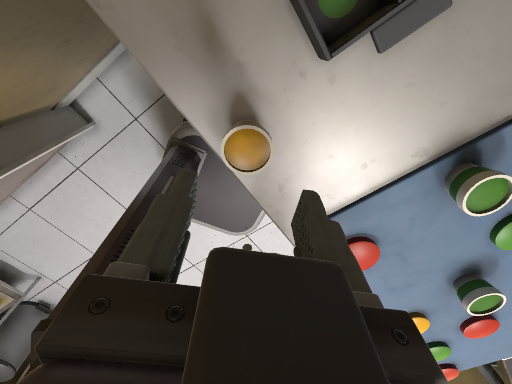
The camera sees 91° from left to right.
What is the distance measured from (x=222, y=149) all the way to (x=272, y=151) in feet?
0.14

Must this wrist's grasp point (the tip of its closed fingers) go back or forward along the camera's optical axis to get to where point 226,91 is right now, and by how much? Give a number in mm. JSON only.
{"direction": "forward", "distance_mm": 61}

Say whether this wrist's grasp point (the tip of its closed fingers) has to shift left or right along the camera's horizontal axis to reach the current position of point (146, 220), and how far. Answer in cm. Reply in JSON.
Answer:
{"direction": "left", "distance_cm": 3.9}

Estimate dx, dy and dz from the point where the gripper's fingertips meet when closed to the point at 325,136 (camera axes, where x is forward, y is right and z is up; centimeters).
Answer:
(8.3, 7.2, 5.7)

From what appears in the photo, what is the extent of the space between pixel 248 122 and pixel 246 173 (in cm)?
4.3

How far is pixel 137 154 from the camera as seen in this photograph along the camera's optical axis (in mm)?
1151

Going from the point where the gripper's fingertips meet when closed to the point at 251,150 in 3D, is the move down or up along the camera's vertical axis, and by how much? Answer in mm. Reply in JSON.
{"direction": "up", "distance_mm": 39}

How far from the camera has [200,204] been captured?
100.3 cm

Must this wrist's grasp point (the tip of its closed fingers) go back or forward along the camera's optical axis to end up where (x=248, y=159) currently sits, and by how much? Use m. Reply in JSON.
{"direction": "forward", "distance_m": 0.060}

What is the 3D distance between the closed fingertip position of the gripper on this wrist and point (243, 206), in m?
0.86

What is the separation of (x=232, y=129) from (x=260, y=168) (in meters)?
0.04

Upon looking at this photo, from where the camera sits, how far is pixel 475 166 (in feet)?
0.79

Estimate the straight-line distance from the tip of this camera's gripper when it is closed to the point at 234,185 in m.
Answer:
0.81

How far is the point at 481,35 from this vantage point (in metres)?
0.20

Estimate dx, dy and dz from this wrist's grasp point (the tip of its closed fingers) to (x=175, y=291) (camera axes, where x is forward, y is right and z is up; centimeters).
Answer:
(-9.0, -1.6, -2.2)

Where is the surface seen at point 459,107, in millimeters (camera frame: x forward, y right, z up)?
(230, 184, 77)

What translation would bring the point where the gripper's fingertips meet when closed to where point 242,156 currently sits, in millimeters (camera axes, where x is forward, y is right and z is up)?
(58, -6, 35)

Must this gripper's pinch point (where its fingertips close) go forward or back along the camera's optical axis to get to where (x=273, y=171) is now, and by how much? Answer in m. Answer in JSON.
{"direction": "forward", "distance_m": 0.102}

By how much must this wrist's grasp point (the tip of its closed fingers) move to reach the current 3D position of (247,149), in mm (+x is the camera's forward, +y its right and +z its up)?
(55, -2, 40)

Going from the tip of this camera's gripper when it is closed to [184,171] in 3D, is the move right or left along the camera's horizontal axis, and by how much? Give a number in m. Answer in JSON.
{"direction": "left", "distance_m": 0.035}
